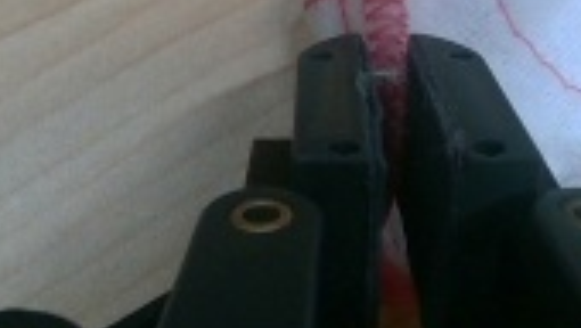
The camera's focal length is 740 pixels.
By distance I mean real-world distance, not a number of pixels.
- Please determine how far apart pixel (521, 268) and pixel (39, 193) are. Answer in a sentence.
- That's roughly 73mm.
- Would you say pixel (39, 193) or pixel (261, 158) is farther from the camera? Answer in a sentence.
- That's pixel (39, 193).
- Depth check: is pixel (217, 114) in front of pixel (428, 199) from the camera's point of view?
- No.
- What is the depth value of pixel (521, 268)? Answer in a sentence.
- Its depth is about 72mm.
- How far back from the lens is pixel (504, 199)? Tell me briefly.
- About 75mm from the camera.
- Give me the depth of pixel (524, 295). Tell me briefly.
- Approximately 72mm.
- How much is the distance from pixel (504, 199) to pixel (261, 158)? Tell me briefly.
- approx 28mm
